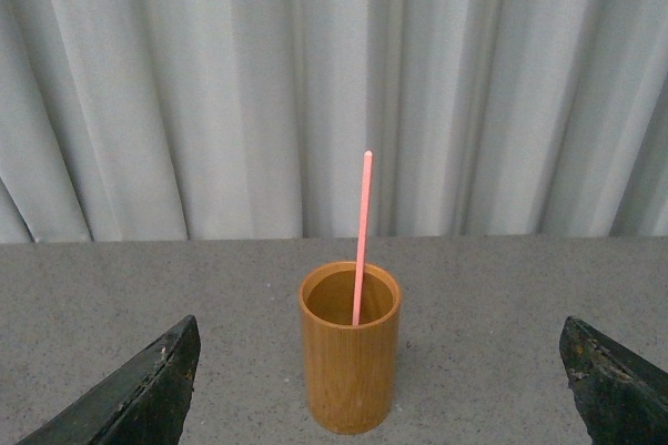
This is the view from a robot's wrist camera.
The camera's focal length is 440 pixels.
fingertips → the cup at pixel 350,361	240 millimeters
